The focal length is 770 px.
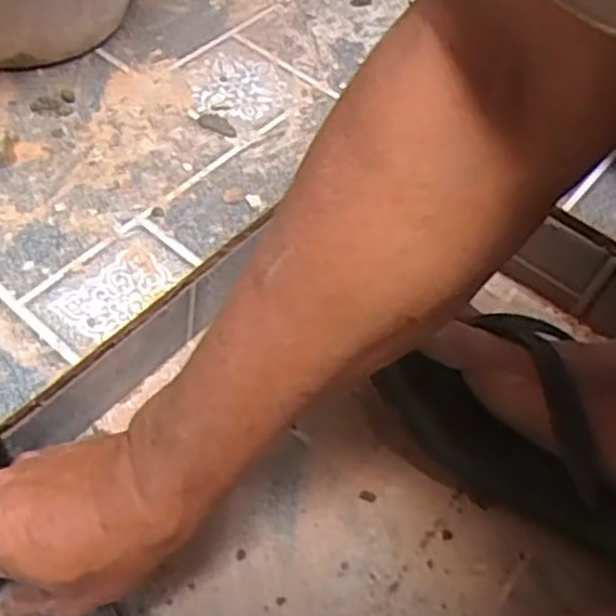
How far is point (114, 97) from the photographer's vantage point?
559mm

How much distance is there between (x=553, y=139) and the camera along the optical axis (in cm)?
29.7

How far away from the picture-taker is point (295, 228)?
0.33 m

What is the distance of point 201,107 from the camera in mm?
568

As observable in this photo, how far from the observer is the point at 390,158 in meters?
0.31

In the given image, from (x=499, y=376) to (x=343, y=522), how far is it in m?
0.13

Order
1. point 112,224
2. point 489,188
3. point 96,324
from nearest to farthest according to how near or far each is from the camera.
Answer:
point 489,188
point 96,324
point 112,224

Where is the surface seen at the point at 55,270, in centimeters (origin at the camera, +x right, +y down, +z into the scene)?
(-15.6, -2.4, 46.2)

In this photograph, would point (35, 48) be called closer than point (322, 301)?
No

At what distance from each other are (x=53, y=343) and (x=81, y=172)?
5.52 inches

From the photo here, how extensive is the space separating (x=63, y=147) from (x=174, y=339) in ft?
0.52

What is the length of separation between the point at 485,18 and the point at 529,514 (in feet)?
1.08

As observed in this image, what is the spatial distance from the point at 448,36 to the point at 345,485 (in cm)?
30.4

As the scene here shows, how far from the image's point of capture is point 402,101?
304mm

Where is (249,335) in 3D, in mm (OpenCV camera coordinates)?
(-27, 12, 346)

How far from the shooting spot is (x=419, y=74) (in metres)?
0.30

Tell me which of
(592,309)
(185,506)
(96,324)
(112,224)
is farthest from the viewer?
(592,309)

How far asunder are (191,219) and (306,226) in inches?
7.58

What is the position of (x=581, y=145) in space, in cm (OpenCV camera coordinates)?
(10.3, -6.3, 30.2)

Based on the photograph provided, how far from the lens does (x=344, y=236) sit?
1.049 feet

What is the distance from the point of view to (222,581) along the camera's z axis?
457 mm

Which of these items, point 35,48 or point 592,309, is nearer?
point 35,48

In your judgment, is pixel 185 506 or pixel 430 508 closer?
pixel 185 506
